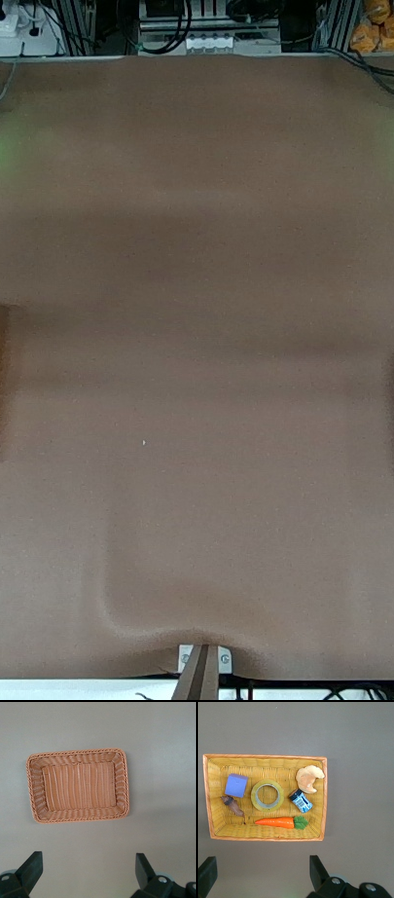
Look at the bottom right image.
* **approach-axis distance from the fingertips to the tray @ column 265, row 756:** 14 in
